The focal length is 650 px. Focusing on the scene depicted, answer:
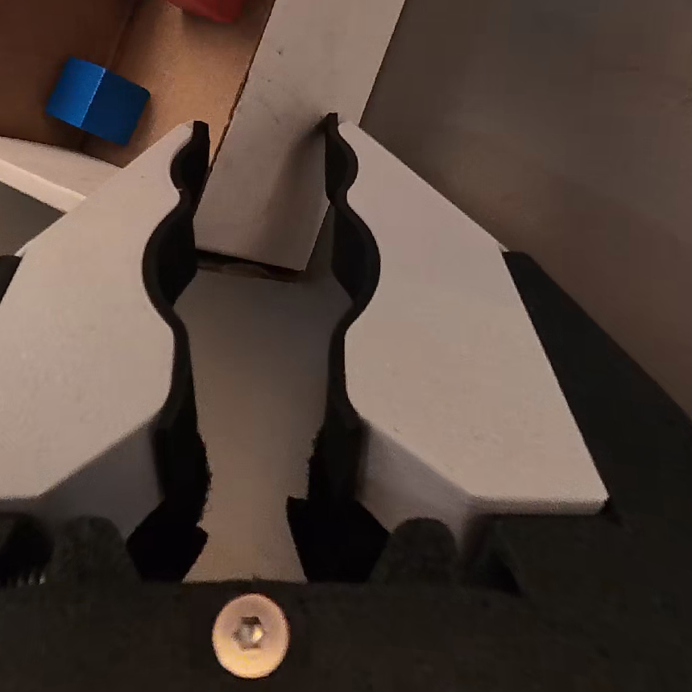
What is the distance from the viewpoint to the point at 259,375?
0.572 feet

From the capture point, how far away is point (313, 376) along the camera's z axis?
167mm

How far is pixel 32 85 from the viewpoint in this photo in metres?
0.180

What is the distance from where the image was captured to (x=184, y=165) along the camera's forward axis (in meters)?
0.111

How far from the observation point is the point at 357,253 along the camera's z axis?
0.332ft

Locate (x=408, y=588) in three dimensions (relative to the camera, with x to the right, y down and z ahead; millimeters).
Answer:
(4, 18, 60)

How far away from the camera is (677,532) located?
7.1 centimetres

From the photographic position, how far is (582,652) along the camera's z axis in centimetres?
5.9

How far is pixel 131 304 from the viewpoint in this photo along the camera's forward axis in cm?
8.4
